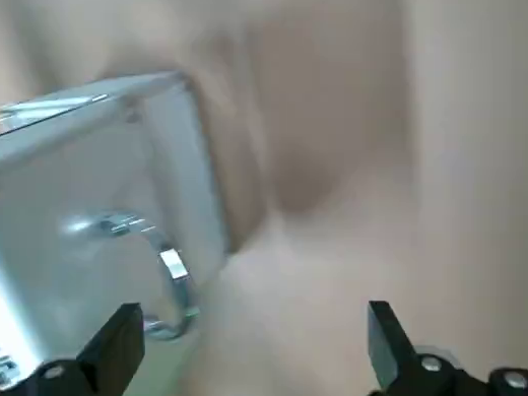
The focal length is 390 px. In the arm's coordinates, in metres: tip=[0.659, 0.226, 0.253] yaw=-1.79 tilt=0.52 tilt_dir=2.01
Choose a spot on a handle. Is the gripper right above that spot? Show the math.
Handle: pixel (115, 224)
Where the gripper would land: (381, 126)
Offset right in the image ≈ -0.177 m
Offset up in the image ≈ -0.057 m
Image right, in the arm's axes = (cos(yaw), sin(yaw)) = (cos(-1.79), sin(-1.79)) = (-0.217, -0.976)
Image up, in the arm's axes = (-sin(yaw), cos(yaw)) = (0.976, -0.217)
Move = offset right × image right + offset up × image up = -0.177 × (-0.217, -0.976) + (-0.057) × (0.976, -0.217) = (-0.017, 0.185) m
Goal = tip + move = (0.659, 0.226) + (-0.017, 0.185) = (0.642, 0.411) m
Distance to move = √((-0.017)² + 0.185²) = 0.186 m
Lined up (within 0.02 m)? 0.186 ≥ 0.02, so no
